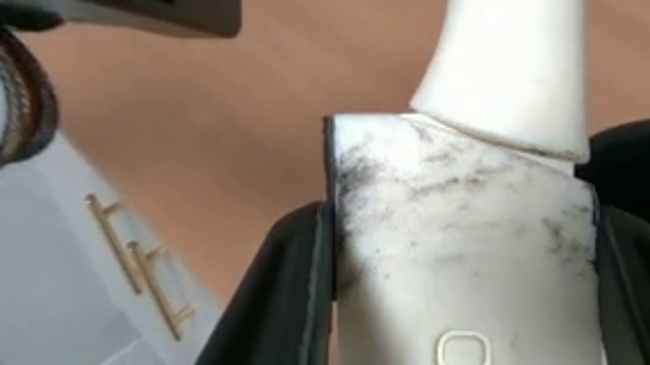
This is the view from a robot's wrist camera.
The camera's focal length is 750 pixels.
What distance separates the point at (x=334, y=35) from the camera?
It's about 80.6 cm away.
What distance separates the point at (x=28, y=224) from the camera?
It's about 115.4 cm away.
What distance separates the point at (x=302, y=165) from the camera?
It's about 66.1 cm away.
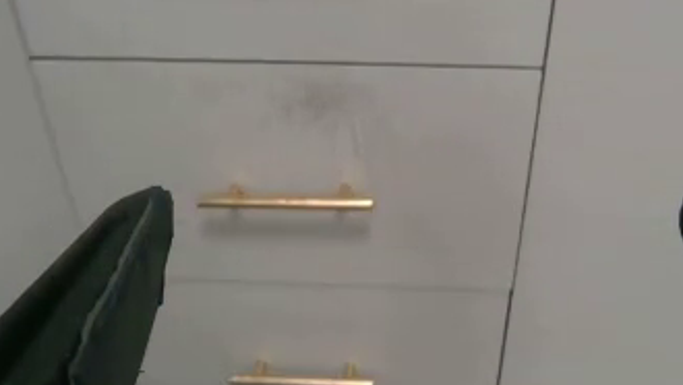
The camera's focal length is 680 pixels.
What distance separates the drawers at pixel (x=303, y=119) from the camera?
It's about 58.0 cm away.
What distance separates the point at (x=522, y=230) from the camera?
It's about 64.0 cm away.
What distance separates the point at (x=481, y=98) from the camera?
It's about 56.1 cm away.
